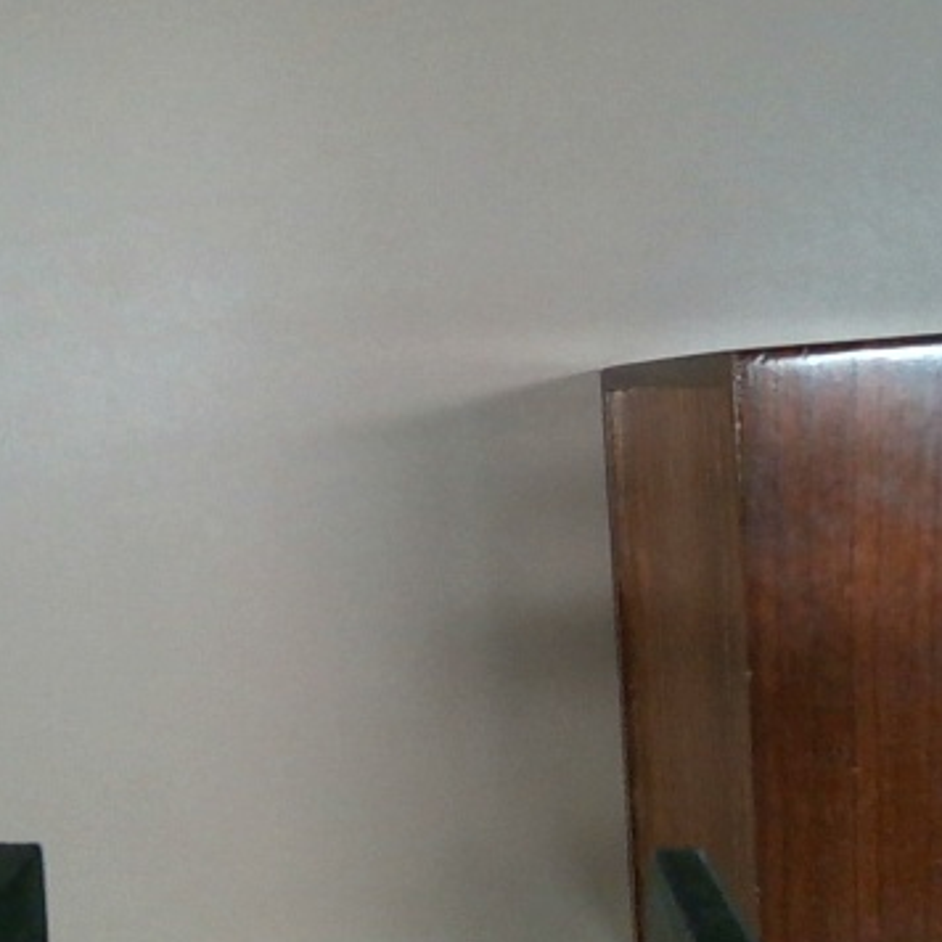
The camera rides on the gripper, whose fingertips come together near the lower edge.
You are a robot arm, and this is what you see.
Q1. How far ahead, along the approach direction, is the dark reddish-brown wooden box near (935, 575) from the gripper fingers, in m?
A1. 0.198m

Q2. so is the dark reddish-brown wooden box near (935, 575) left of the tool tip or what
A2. No

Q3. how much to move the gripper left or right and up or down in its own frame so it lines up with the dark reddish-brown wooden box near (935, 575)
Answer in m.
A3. Right by 0.195m / up by 0.023m

